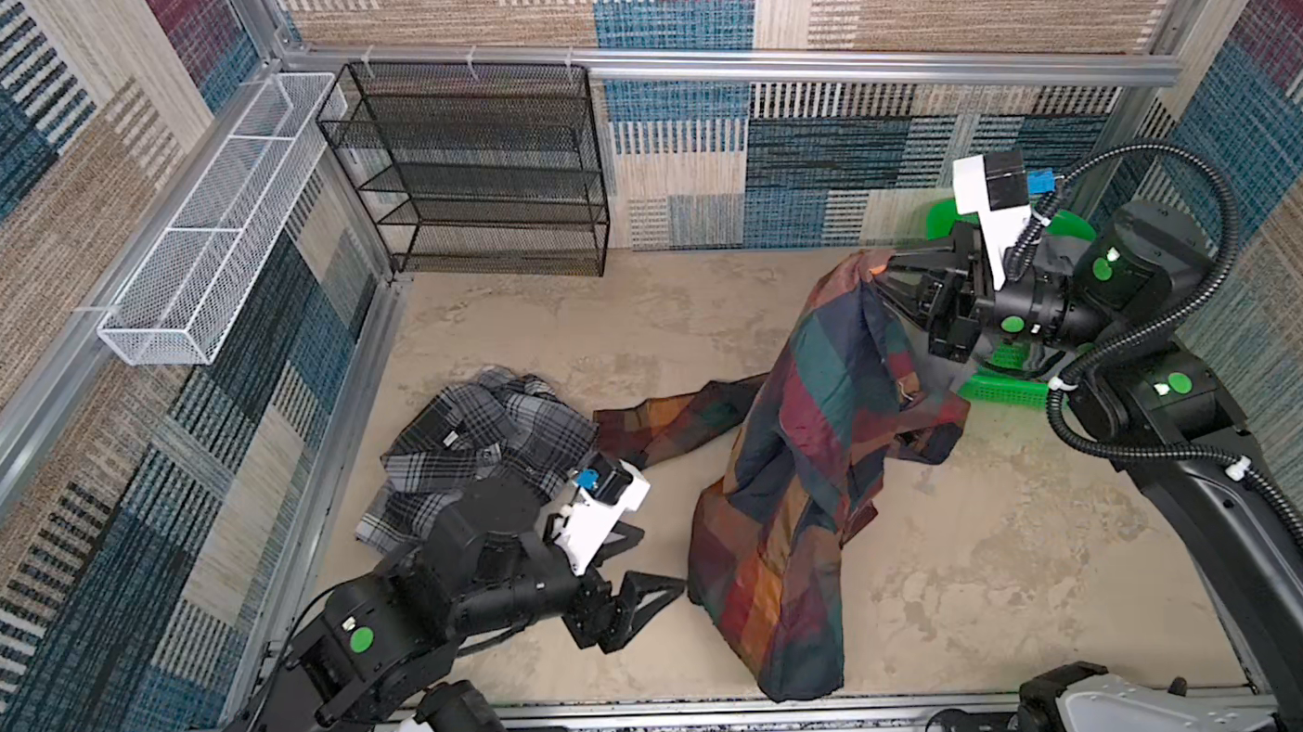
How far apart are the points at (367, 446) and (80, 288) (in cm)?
41.9
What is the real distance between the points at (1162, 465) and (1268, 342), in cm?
52.3
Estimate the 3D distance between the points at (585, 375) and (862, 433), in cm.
49.9
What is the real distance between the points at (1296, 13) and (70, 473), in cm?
132.1
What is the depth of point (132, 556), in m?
0.71
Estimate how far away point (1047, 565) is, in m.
0.89
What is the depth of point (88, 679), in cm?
65.4
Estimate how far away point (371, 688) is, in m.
0.45
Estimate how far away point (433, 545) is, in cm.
49.3
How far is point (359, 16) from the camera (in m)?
0.93
